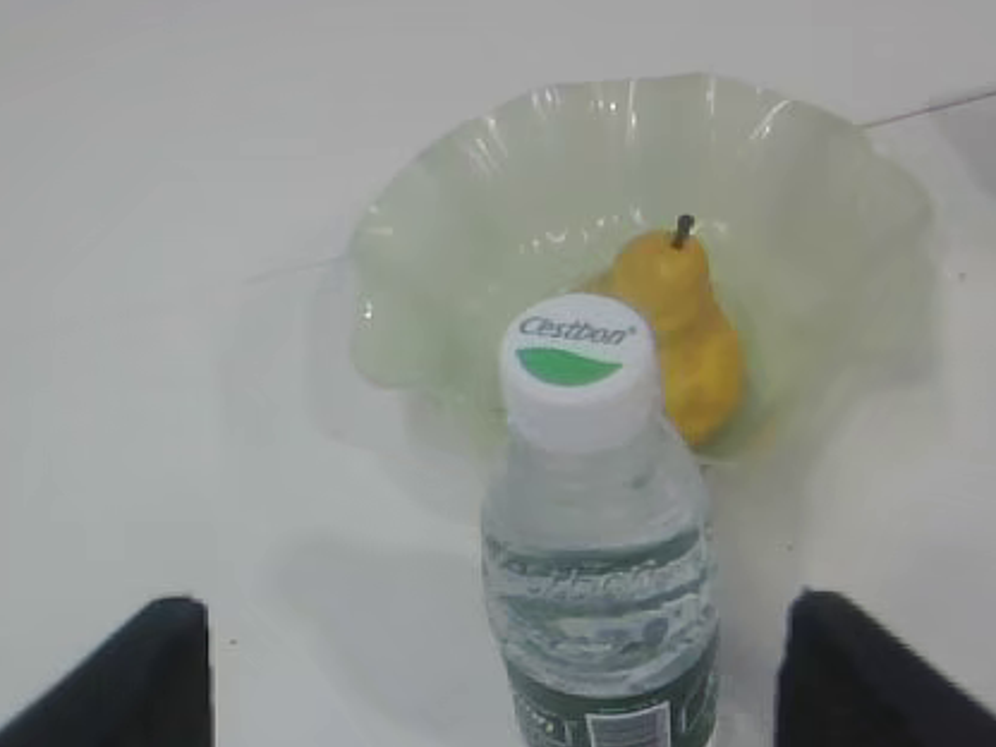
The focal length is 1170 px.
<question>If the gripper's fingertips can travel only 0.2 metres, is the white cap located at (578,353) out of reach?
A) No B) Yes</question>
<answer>A)</answer>
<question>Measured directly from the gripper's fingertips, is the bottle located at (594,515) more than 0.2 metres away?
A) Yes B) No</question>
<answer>B)</answer>
